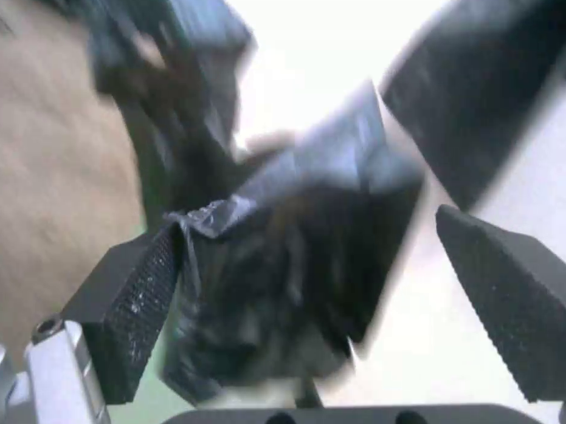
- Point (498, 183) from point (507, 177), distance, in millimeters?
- 11 mm.
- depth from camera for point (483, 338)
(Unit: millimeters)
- 357 mm.
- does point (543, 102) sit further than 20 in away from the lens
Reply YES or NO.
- NO.
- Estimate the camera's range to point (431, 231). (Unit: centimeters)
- 40.6 cm.
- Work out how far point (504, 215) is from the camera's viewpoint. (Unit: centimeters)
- 35.4 cm.
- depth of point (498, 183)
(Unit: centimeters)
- 36.1 cm.
